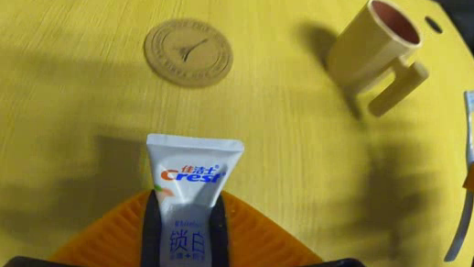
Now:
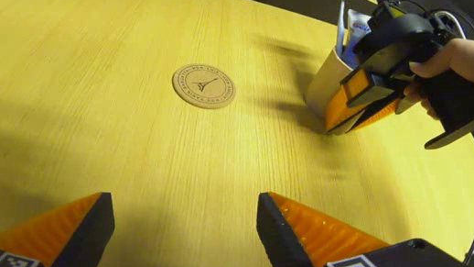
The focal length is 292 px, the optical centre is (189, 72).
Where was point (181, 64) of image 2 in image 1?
[158, 21]
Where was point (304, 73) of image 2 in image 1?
[323, 30]
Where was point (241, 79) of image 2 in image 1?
[239, 37]
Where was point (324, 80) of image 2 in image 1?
[350, 44]
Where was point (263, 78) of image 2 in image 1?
[268, 35]
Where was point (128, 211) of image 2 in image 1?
hidden
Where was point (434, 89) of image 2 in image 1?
moved
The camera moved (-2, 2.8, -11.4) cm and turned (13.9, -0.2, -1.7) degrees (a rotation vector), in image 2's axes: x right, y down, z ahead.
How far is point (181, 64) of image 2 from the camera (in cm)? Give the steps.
Match in image 1: (158, 21)
Lens distortion: too large to triangulate
Estimated depth ≈ 43.8 cm
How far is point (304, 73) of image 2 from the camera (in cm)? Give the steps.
Match in image 1: (323, 30)
Lens distortion: too large to triangulate
Estimated depth ≈ 49.9 cm
